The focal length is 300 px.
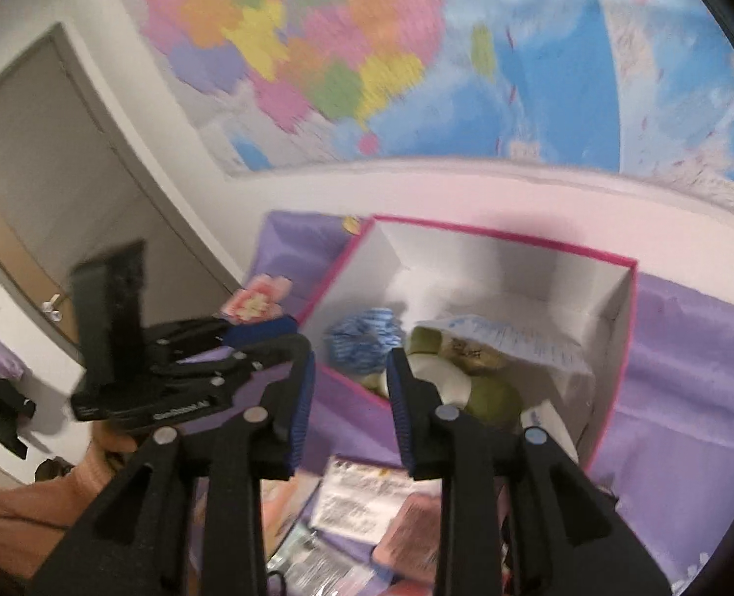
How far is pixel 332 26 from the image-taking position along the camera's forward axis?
0.207 metres

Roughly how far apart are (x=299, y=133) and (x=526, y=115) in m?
0.313

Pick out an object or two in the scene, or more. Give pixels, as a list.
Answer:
- metal handle (50,308)
- grey door (53,181)

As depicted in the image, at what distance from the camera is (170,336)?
0.653 feet

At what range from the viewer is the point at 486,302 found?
1.056 ft

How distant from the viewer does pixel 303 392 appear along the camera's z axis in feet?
0.307

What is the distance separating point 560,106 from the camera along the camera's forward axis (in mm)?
162

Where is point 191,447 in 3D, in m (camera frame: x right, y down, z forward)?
(-0.047, 0.042, 0.065)

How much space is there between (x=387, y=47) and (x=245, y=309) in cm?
46.8

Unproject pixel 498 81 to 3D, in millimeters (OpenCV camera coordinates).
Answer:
(109, -170, 178)

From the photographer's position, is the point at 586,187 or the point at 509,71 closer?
the point at 509,71

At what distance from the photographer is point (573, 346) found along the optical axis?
0.243m

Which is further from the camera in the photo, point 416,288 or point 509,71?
point 416,288

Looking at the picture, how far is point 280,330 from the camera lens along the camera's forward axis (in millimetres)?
227

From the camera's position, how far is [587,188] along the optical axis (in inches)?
7.88

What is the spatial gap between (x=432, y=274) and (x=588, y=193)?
0.713 feet

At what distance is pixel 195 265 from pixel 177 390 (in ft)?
4.731

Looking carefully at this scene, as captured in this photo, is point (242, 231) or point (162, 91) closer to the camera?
point (162, 91)
